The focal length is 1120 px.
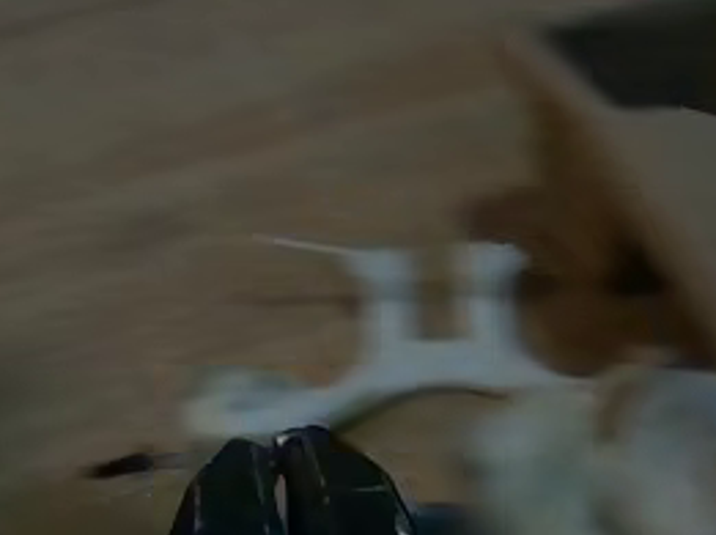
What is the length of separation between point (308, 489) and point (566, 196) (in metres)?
0.169

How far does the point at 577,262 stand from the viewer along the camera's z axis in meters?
0.255

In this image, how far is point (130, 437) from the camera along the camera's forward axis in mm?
233

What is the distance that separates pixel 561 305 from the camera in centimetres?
24.8

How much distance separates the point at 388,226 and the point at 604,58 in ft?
0.202

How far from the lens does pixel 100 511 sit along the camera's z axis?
21.9cm

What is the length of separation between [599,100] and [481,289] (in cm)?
4.7

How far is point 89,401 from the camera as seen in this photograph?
24.1cm

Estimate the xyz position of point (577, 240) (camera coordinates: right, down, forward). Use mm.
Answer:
(47, -6, 254)

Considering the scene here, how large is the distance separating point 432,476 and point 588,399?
32 millimetres

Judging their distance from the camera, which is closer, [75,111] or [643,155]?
[643,155]

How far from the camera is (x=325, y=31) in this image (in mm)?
346

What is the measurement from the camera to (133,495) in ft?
0.725

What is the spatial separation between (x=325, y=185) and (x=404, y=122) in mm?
32

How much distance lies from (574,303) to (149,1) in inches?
7.59

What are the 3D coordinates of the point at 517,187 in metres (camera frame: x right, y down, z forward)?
(0.038, -0.019, 0.282)

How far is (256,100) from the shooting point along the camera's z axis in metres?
0.323

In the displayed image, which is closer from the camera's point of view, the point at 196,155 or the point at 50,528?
the point at 50,528

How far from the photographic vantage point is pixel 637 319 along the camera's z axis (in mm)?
243

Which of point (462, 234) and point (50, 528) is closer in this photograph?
point (50, 528)

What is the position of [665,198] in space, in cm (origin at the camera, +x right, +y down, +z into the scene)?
(5.2, -1.1, 20.5)

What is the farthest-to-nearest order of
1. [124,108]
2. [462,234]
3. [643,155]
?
[124,108]
[462,234]
[643,155]

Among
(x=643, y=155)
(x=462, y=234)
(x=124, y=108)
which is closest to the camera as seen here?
(x=643, y=155)
